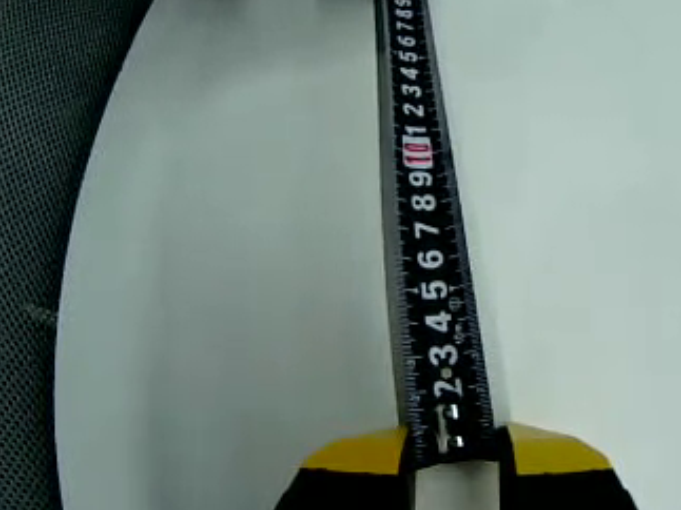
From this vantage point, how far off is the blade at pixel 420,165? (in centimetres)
Its depth is about 14.2 centimetres.
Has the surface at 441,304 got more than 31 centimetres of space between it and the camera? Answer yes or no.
no
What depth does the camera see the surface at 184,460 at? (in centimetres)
Close to 14.3 centimetres.
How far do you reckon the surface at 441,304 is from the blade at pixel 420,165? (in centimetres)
Looks like 4.7 centimetres.
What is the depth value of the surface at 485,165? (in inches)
That's 6.1 inches.
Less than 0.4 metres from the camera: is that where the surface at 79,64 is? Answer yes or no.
yes
